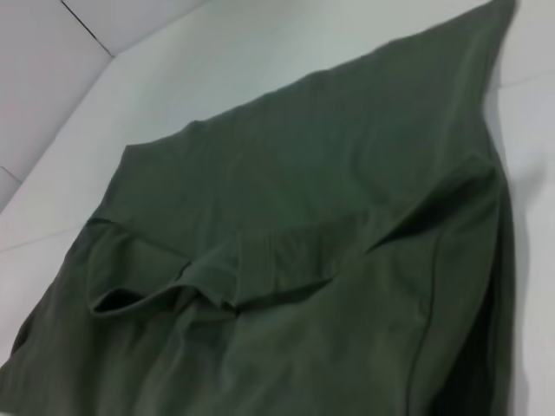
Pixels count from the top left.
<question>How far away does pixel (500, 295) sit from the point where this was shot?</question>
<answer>approximately 28.7 cm</answer>
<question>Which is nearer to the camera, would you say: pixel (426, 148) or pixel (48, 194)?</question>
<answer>pixel (426, 148)</answer>
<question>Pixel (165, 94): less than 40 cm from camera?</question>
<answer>no</answer>
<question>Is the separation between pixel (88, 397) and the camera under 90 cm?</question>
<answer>yes</answer>
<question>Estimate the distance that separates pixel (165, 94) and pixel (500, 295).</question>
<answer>approximately 69.0 cm</answer>
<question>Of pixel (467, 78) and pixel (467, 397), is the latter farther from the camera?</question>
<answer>no</answer>
